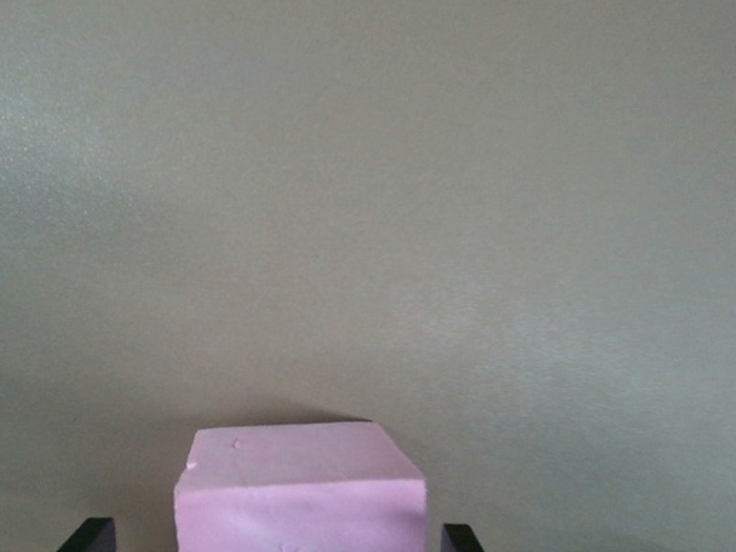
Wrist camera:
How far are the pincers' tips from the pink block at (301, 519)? Distance is 0.035 metres.
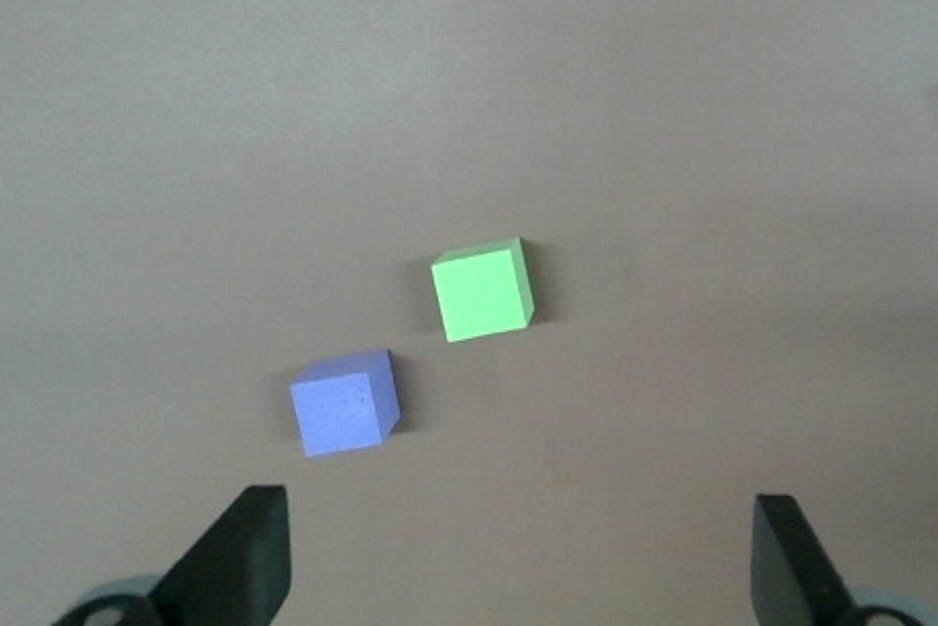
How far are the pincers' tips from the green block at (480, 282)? Distance is 0.424 metres.
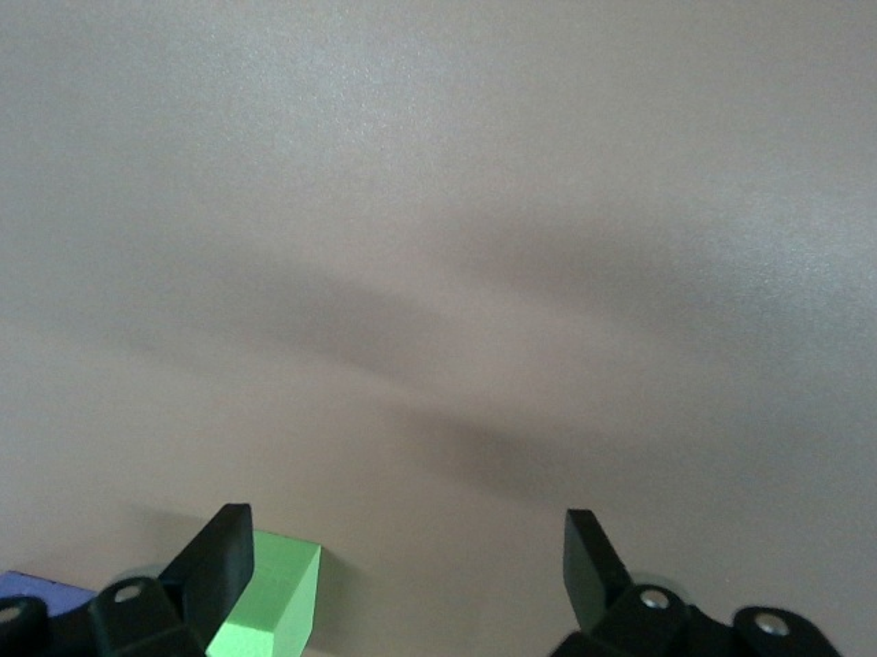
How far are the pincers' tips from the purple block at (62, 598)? Distance is 0.271 metres.
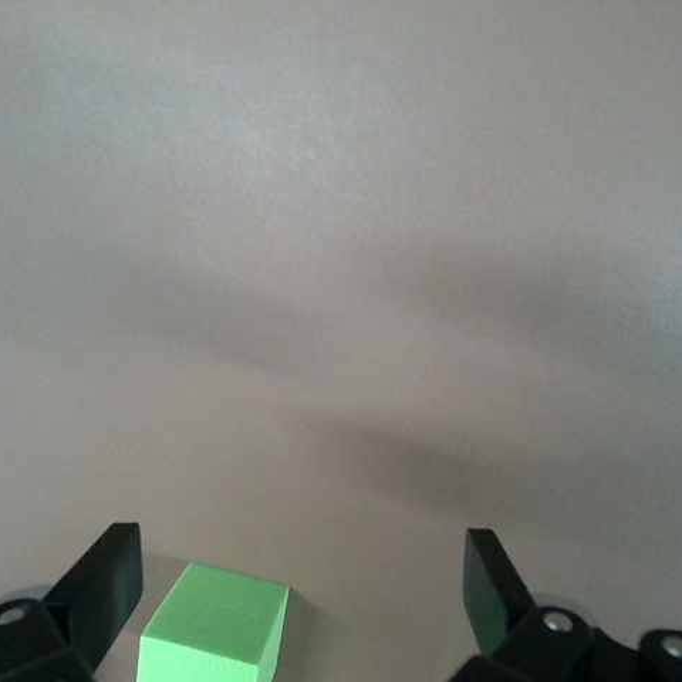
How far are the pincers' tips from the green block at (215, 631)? Distance is 0.148 metres.
